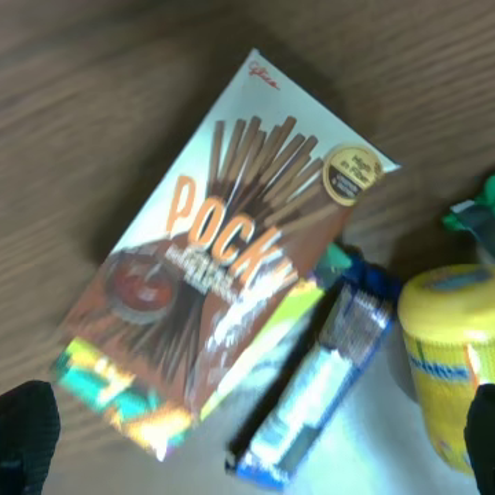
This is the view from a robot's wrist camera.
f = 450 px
**Question:** Cutting the print down the middle and keeping only the left piece, would you still have most of the yellow can near (x=464, y=307)?
**Answer:** no

**Question:** If an object sitting exactly at the photo's centre swapped places with the yellow can near (x=464, y=307), which way would the yellow can near (x=464, y=307) move, left or right?
**Answer:** left

